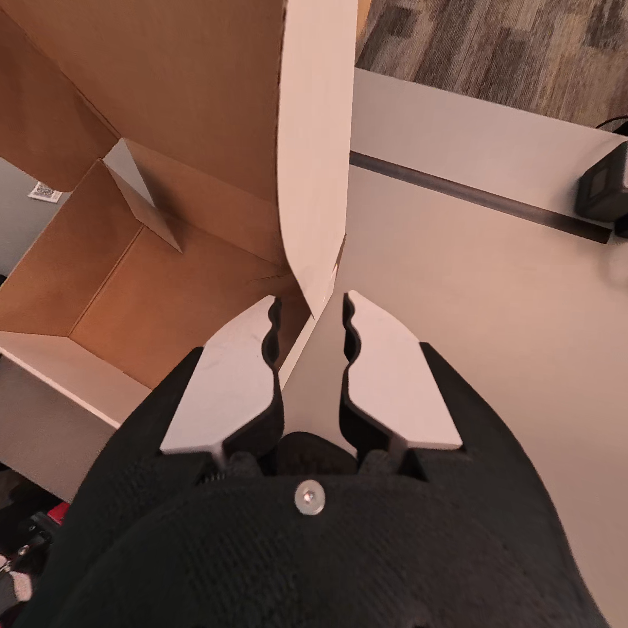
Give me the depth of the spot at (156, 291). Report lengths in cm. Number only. 37.7
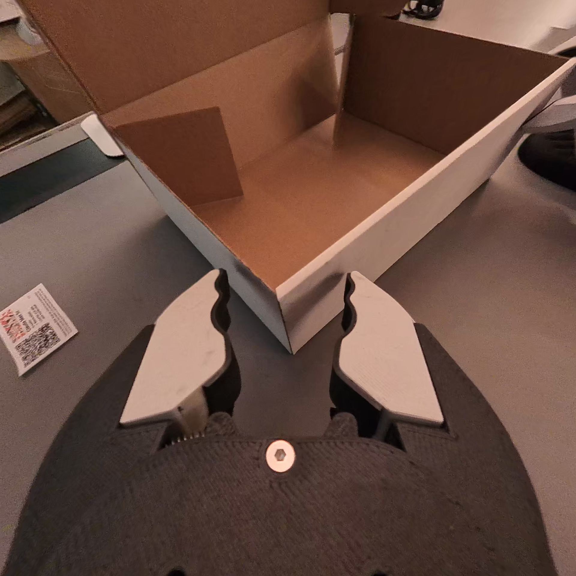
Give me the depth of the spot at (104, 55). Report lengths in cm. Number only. 18.4
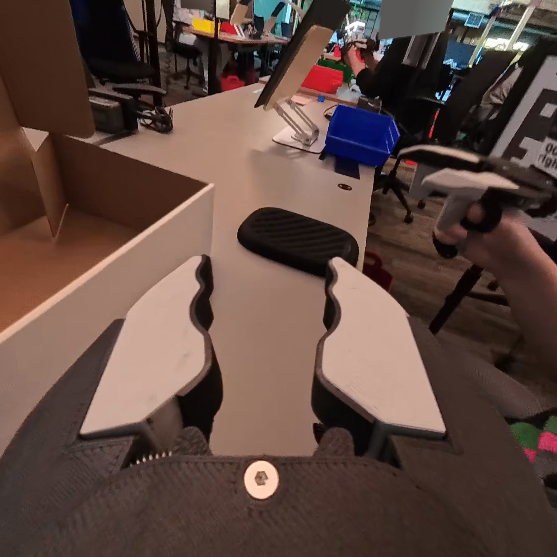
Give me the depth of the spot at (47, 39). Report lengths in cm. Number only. 29.0
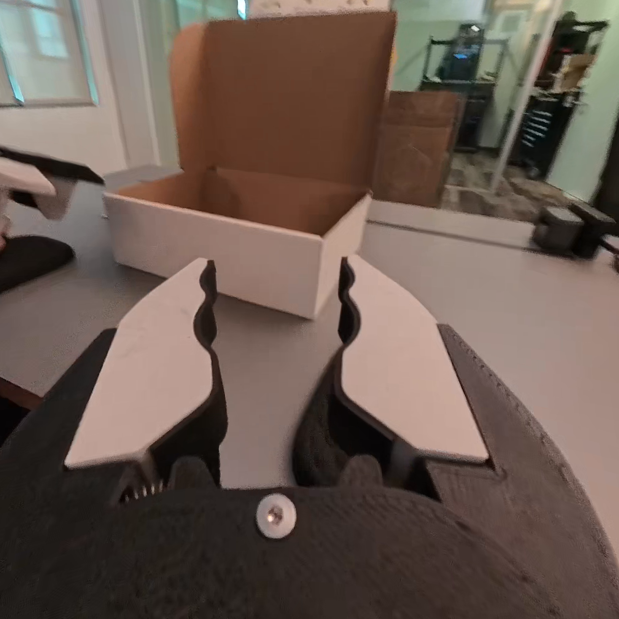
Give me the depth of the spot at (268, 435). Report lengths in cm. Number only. 27.4
